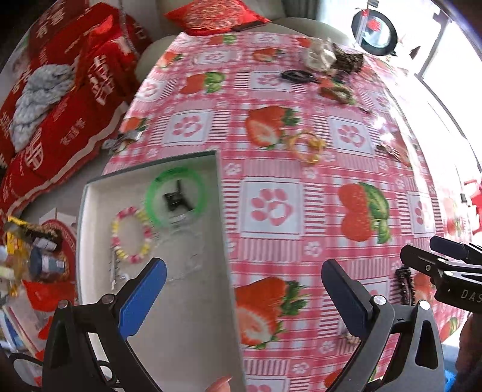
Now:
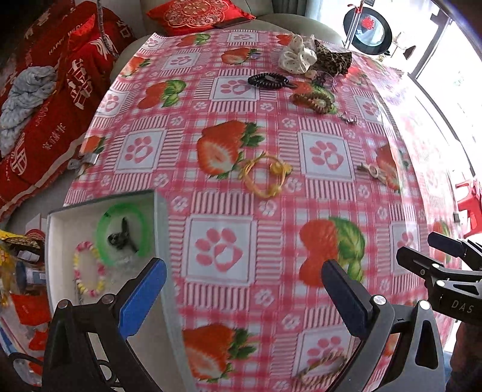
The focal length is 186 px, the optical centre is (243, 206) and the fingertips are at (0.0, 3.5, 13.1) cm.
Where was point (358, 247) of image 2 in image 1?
[384, 209]
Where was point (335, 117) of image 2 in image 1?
[354, 107]
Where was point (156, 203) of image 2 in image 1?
[219, 161]
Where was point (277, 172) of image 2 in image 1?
[315, 145]
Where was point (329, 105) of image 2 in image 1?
[349, 97]
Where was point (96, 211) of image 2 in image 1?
[144, 177]
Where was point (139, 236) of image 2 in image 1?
[195, 195]
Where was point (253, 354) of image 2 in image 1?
[304, 309]
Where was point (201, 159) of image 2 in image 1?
[249, 134]
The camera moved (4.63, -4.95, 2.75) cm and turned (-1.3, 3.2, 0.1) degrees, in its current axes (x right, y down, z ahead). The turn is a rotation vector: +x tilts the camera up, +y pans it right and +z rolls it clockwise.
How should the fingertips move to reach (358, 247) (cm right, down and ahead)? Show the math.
Same point in image 1: (384, 209)
Lens distortion: too large to triangulate
Depth by eye: about 18.4 cm
Right of the camera: about 13.6 cm
Down from the camera: about 4.8 cm
From the fingertips = (right, down, depth) - fingertips = (13.6, 4.8, 18.4) - (0.0, 3.5, 13.1) = (13.6, 1.3, 5.3) cm
Between the fingers? no
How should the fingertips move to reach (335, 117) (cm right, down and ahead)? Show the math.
Same point in image 1: (354, 107)
Lens distortion: too large to triangulate
Depth by eye: about 23.9 cm
Right of the camera: about 14.4 cm
Down from the camera: about -13.8 cm
From the fingertips = (right, down, depth) - fingertips = (14.4, -13.8, 23.9) - (0.0, 3.5, 13.1) = (14.4, -17.3, 10.8) cm
Between the fingers? no
